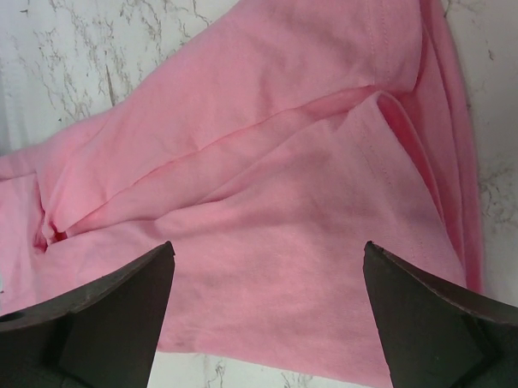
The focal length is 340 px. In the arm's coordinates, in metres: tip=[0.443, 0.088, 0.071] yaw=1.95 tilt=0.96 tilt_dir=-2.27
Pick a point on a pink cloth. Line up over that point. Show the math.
Pink cloth: pixel (303, 133)
Spot straight below the gripper: (322, 236)
Offset right in the image ≈ -0.010 m
Offset up in the image ≈ 0.060 m
Image right, in the arm's axes = (cos(yaw), sin(yaw)) = (cos(1.95), sin(1.95)) = (-0.370, 0.929)
Image up, in the arm's axes = (-sin(yaw), cos(yaw)) = (-0.929, -0.370)
Move = offset right × image right + offset up × image up = -0.010 × (-0.370, 0.929) + 0.060 × (-0.929, -0.370) = (-0.052, -0.031) m
Target = tip + move = (0.443, 0.088) + (-0.052, -0.031) = (0.391, 0.057) m
Distance to move = √((-0.052)² + (-0.031)²) = 0.061 m
Lined up before the move (within 0.02 m)? 0.061 ≥ 0.02, so no
